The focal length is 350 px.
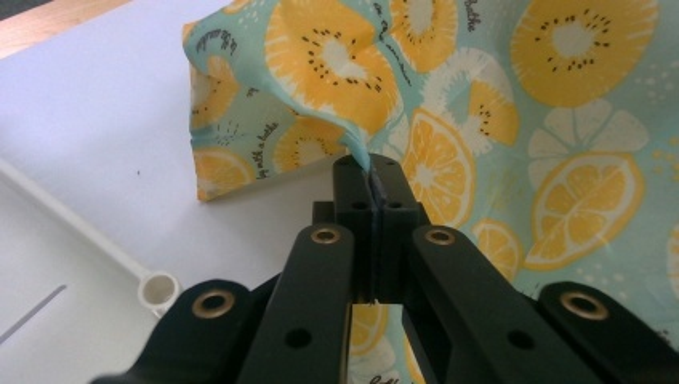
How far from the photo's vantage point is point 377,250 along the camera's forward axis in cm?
9.1

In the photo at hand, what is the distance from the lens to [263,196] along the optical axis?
0.734 ft

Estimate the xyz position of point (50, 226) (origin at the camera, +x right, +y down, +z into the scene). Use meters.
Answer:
(-0.156, 0.018, 0.185)

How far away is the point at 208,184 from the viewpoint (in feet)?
0.647

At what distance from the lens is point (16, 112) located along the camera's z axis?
21.7 cm

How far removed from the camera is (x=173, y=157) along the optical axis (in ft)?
0.736

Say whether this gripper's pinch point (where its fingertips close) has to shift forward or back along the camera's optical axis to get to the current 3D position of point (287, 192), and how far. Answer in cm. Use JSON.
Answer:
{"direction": "forward", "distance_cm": 12.1}

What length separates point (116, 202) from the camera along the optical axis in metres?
0.202

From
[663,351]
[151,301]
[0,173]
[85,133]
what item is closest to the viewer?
[663,351]

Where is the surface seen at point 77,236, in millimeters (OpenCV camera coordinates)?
(-135, 23, 178)

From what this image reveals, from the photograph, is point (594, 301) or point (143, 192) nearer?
point (594, 301)

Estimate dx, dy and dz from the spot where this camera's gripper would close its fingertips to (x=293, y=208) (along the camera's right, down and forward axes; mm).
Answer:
(-34, 15, 117)

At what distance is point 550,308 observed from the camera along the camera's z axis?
0.196ft

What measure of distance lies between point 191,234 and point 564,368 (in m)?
0.195

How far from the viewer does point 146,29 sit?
275 mm

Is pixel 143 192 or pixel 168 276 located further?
pixel 143 192

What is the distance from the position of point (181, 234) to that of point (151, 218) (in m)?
0.020

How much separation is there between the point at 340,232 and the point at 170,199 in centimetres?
16.5

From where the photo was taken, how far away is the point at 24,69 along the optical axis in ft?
0.768

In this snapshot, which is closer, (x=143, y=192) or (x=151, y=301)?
(x=151, y=301)

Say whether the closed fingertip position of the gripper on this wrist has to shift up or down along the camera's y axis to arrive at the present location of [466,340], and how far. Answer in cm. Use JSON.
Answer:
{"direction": "down", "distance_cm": 2.8}

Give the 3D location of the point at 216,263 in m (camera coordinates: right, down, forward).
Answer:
(-0.070, 0.040, 0.198)

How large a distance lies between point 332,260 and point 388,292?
0.029 metres

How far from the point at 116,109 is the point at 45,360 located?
0.504 feet

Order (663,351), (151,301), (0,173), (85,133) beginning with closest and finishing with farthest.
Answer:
(663,351), (151,301), (0,173), (85,133)

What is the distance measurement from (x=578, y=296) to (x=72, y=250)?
0.720 ft

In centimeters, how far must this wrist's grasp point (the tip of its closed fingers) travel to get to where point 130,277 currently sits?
14.3
